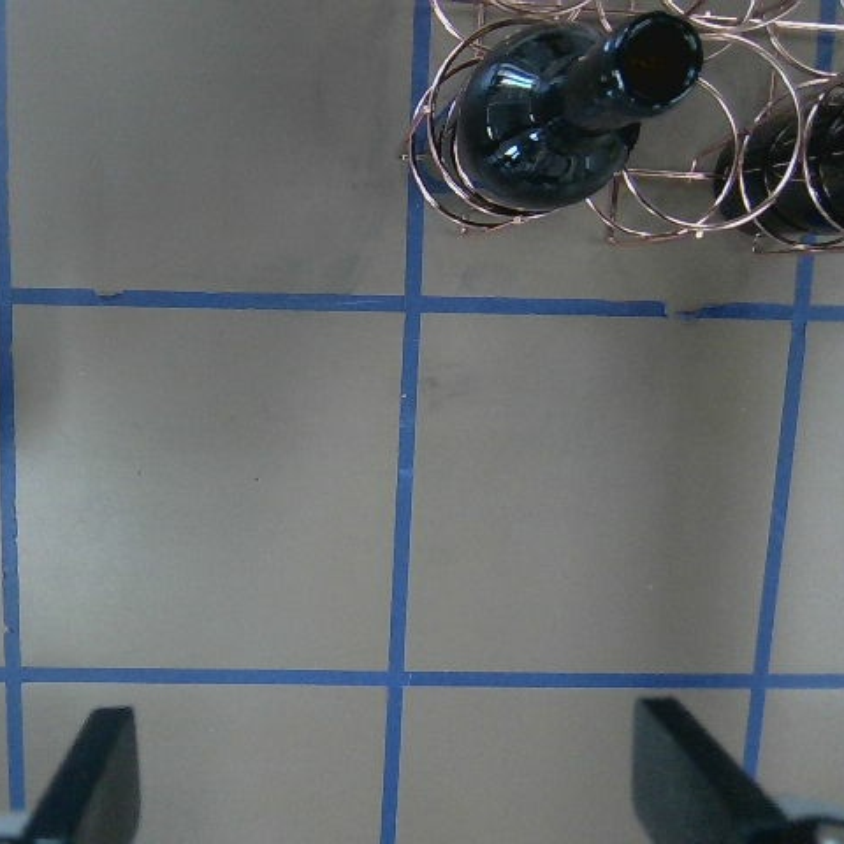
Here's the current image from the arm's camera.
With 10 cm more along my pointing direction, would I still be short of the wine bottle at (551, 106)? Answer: Yep
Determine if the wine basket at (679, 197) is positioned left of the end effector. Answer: Nope
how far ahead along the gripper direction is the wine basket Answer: 33.8 cm
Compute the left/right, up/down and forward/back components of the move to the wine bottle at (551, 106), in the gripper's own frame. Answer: Right by 6.9 cm, up by 15.8 cm, forward by 14.1 cm
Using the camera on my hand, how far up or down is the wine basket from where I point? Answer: Up by 16.1 cm
